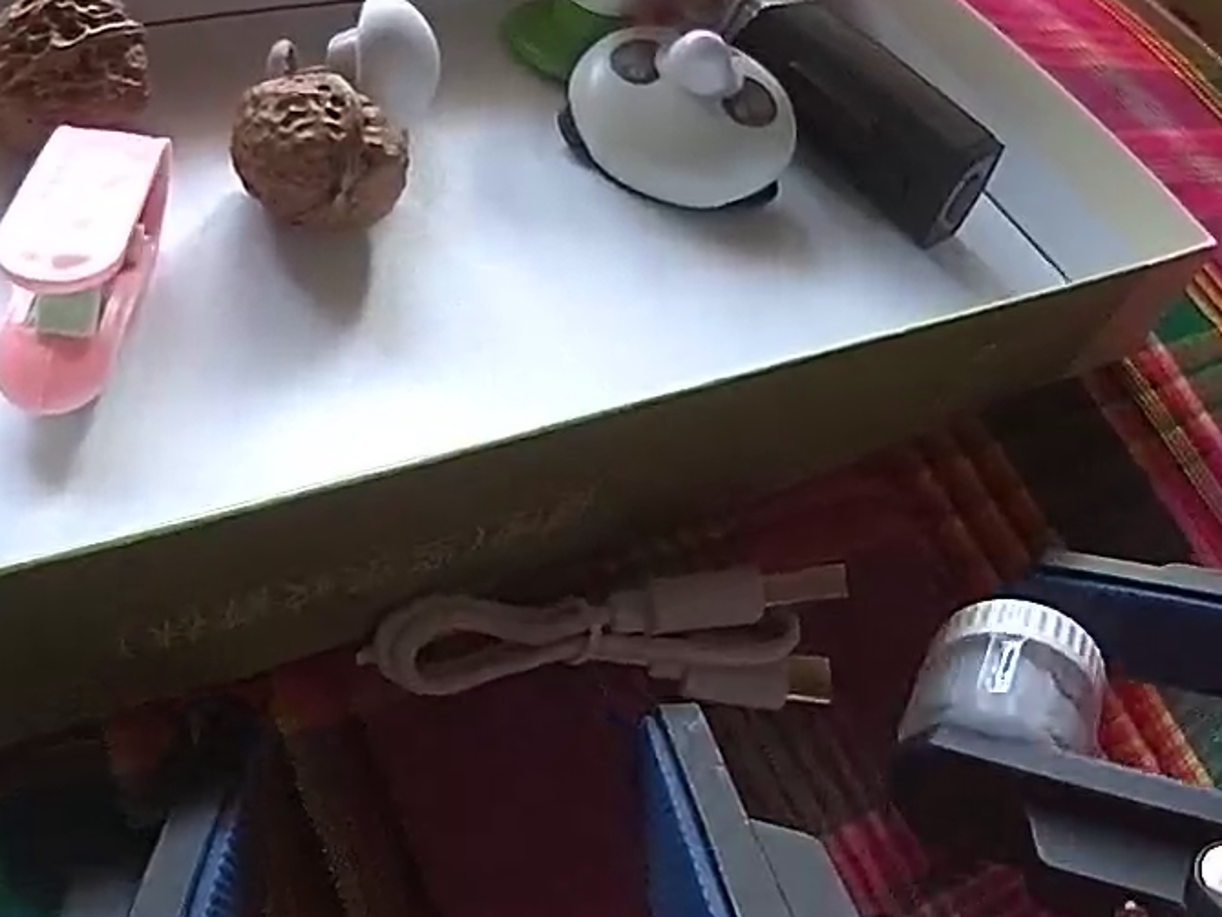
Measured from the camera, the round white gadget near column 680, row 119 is 8.0 in away.
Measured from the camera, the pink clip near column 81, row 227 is 5.5 in away.
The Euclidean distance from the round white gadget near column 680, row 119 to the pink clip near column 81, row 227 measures 4.6 in.
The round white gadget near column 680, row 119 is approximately 1.8 in in width.
